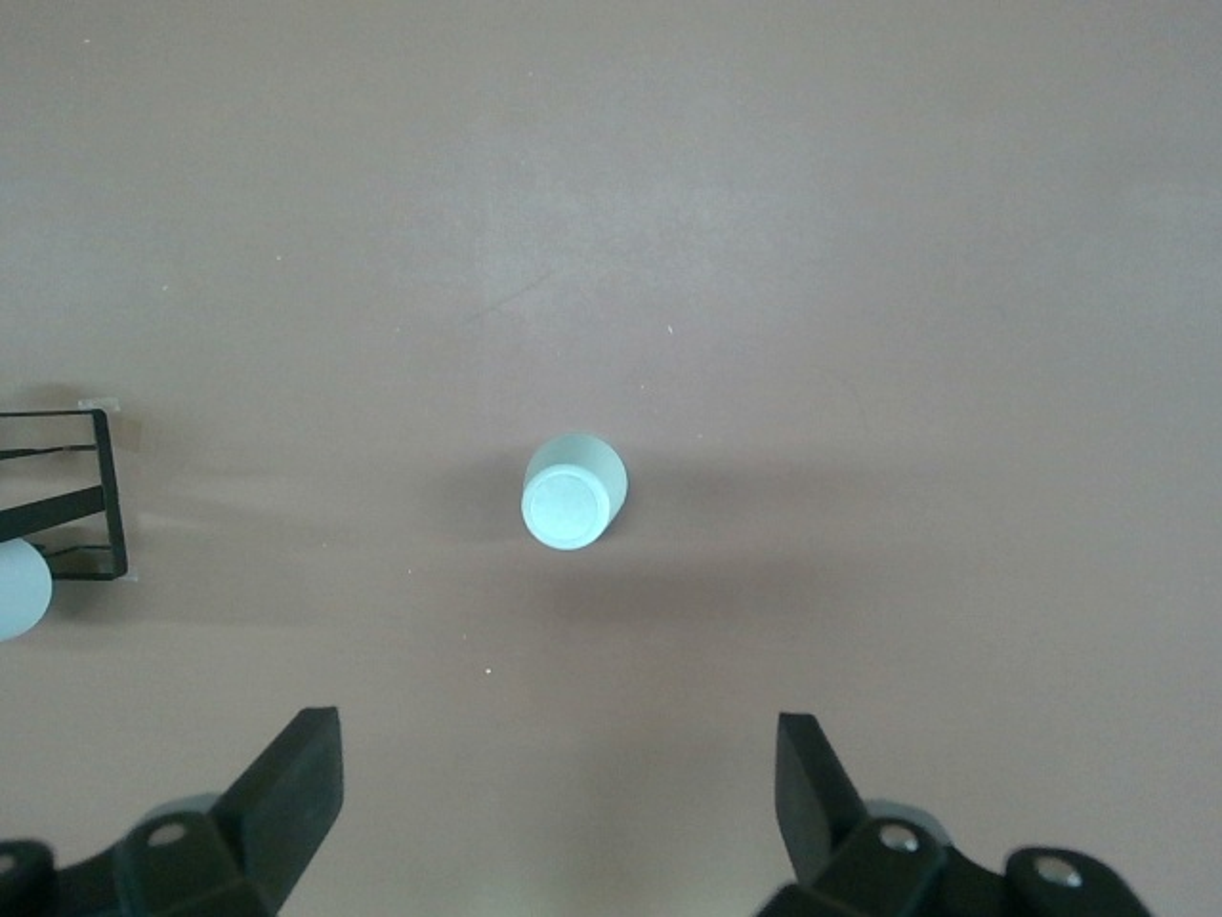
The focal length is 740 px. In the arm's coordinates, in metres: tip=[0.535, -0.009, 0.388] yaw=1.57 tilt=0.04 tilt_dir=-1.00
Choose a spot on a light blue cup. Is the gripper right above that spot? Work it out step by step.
Light blue cup: at (575, 495)
Where the gripper would land: (613, 479)
Gap right in the image ≈ -0.023 m
Gap up in the image ≈ -0.005 m
Image right, in the arm's axes = (cos(yaw), sin(yaw)) = (cos(1.57), sin(1.57)) = (0.001, 1.000)
Image up, in the arm's axes = (-sin(yaw), cos(yaw)) = (-1.000, 0.001)
Move = gap right × image right + gap up × image up = -0.023 × (0.001, 1.000) + (-0.005) × (-1.000, 0.001) = (0.005, -0.023) m
New position = tip + move = (0.535, -0.009) + (0.005, -0.023) = (0.540, -0.032) m
Length of the move = √(0.005² + (-0.023)²) = 0.024 m
Lined up (within 0.02 m)? 0.024 ≥ 0.02, so no
